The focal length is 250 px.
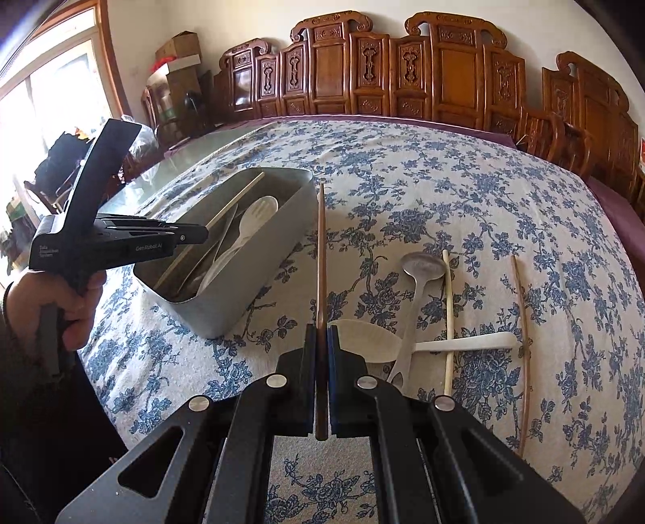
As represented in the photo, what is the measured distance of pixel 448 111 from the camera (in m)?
0.900

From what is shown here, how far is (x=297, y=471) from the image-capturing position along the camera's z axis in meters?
0.120

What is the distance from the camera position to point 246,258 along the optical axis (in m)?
0.196

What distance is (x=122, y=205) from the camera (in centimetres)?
51.3

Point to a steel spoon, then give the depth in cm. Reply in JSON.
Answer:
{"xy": [421, 268], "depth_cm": 21.9}

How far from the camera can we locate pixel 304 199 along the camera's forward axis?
0.251 m

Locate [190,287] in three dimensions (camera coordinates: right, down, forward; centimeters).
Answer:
(-14.1, 1.6, 24.3)

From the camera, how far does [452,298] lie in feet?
0.617

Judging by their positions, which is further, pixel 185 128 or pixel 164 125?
pixel 185 128

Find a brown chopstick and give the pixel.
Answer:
[321,250]

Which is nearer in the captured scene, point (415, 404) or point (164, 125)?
point (415, 404)

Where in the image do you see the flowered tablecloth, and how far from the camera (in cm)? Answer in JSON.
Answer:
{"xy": [423, 194], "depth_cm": 30.6}

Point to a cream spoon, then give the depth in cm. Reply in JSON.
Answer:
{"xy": [371, 343], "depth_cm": 17.2}

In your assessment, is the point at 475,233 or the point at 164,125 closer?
the point at 475,233

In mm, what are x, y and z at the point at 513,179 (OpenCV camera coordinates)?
(346, -165, 323)

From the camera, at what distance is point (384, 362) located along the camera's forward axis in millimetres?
163

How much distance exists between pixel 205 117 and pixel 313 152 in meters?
1.684

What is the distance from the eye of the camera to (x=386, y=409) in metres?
0.064

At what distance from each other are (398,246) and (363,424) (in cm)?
20.3

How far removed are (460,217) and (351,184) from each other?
0.161 m

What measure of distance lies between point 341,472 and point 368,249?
20.0 cm
